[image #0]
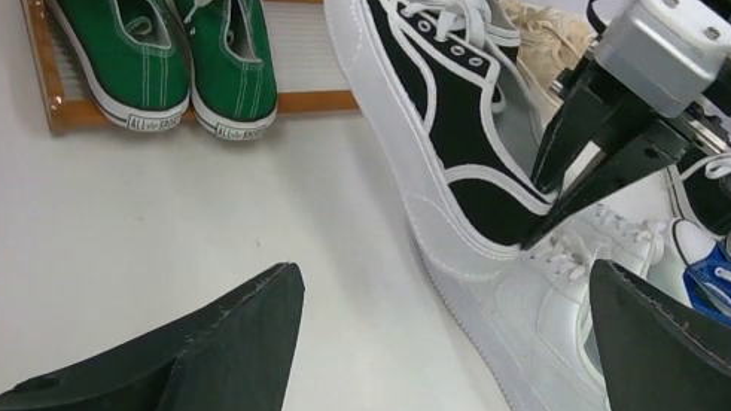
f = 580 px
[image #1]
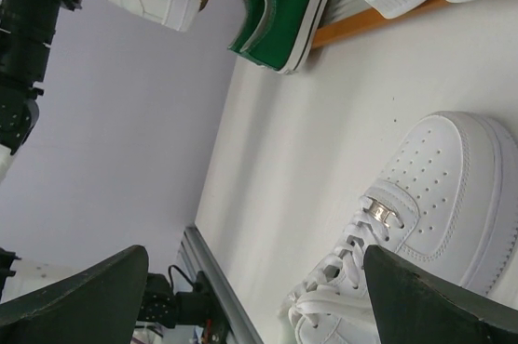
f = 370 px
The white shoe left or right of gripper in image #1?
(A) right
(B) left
(B) left
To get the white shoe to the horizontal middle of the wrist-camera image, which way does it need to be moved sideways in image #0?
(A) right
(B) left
(B) left
